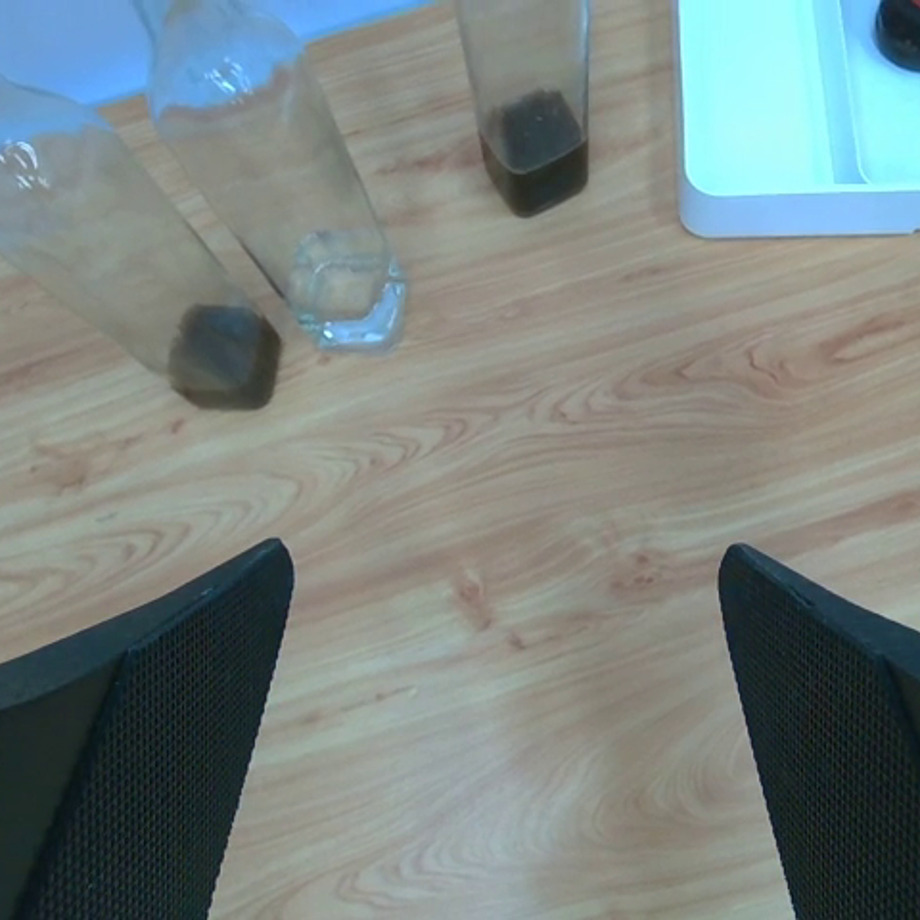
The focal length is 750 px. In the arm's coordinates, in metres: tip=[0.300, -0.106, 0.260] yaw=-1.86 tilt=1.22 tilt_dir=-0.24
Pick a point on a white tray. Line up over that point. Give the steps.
White tray: pixel (809, 138)
Where the gripper would land: (564, 677)
Gap right in the picture ≈ 0.157 m
Gap up in the picture ≈ 0.320 m
Picture right, in the arm's axes = (cos(yaw), sin(yaw)) = (cos(-1.86), sin(-1.86)) = (-0.285, -0.958)
Picture up, in the arm's axes = (-sin(yaw), cos(yaw)) = (0.958, -0.285)
Move = gap right × picture right + gap up × picture up = 0.157 × (-0.285, -0.958) + 0.320 × (0.958, -0.285) = (0.262, -0.242) m
Goal = tip + move = (0.300, -0.106) + (0.262, -0.242) = (0.562, -0.348) m
Length of the move = √(0.262² + (-0.242)²) = 0.357 m
Already lined up (within 0.02 m)? 0.357 ≥ 0.02, so no
